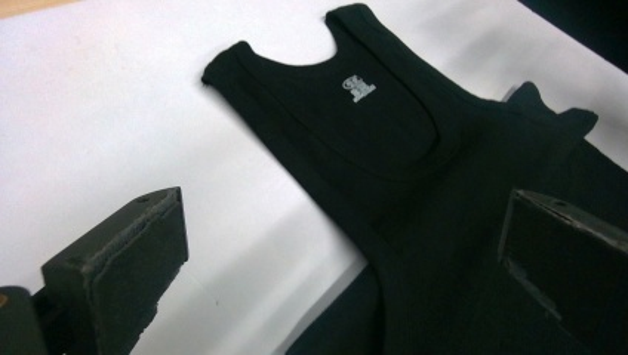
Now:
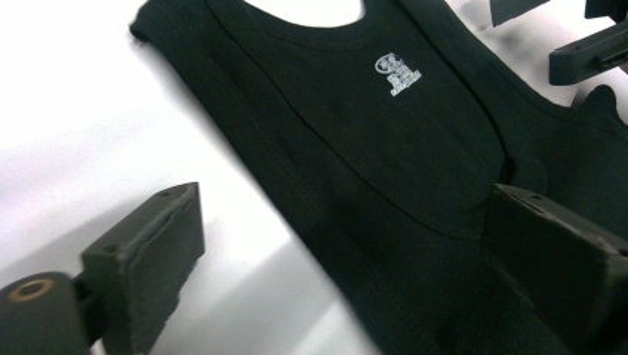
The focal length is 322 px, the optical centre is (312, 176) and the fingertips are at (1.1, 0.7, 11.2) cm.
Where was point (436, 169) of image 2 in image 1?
[383, 144]
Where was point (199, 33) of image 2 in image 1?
[236, 77]
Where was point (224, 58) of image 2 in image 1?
[250, 90]
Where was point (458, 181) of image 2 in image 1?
[398, 150]
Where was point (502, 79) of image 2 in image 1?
[439, 84]
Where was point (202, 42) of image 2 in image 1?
[238, 82]
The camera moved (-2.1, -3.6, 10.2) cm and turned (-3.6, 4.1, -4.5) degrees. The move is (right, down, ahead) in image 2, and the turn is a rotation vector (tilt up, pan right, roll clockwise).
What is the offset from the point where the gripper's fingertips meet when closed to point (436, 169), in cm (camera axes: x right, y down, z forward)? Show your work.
In image 1: (383, 144)
Lens distortion: small
With the camera's turn undone = (383, 144) rotated by (3.6, -4.1, 4.5) degrees = (363, 129)
Shift in x = 363 - 436 = -73 px
Pixels from centre = 363 - 312 = 51 px
Depth = (focal length * move right - pixels from centre * move ahead) / shift = (322 * (-2.1) - 51 * 10.2) / (-73) = (-676.2 - 520.2) / (-73) = -1196.4 / (-73) = 16.4 cm
Right of the camera = (x - centre x) * depth / focal length = (436 - 312) * 16.4 / 322 = 6.3 cm
Down from the camera = (y - centre y) * depth / focal length = (169 - 176) * 16.4 / 322 = -0.4 cm
From the fingertips = (right, down, depth) - fingertips = (6.3, -0.4, 16.4) - (1.1, 0.7, 11.2) = (5.2, -1.1, 5.2) cm
Between the fingers? no
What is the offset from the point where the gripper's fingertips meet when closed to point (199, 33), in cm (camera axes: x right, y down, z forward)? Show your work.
In image 1: (236, 77)
Lens distortion: small
With the camera's turn undone = (236, 77) rotated by (3.6, -4.1, 4.5) degrees = (218, 45)
Shift in x = 218 - 199 = 19 px
Pixels from centre = 218 - 312 = -94 px
Depth = (focal length * move right - pixels from centre * move ahead) / shift = (322 * (-2.1) - (-94) * 10.2) / 19 = (-676.2 - (-958.8)) / 19 = 282.6 / 19 = 14.9 cm
Right of the camera = (x - centre x) * depth / focal length = (199 - 312) * 14.9 / 322 = -5.2 cm
Down from the camera = (y - centre y) * depth / focal length = (33 - 176) * 14.9 / 322 = -6.6 cm
From the fingertips = (right, down, depth) - fingertips = (-5.2, -6.6, 14.9) - (1.1, 0.7, 11.2) = (-6.3, -7.3, 3.7) cm
Between the fingers? no
